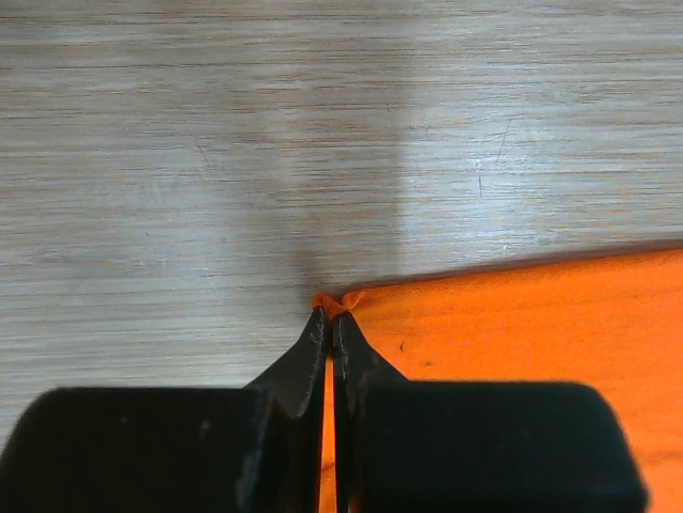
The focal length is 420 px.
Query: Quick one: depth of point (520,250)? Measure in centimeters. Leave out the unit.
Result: 14.2
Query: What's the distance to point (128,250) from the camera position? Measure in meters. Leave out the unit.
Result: 0.134
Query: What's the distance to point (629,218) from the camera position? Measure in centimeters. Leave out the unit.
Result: 13.8
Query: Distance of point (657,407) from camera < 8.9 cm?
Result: No.
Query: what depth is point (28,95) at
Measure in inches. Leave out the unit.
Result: 4.4
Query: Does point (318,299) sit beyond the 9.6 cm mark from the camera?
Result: Yes.
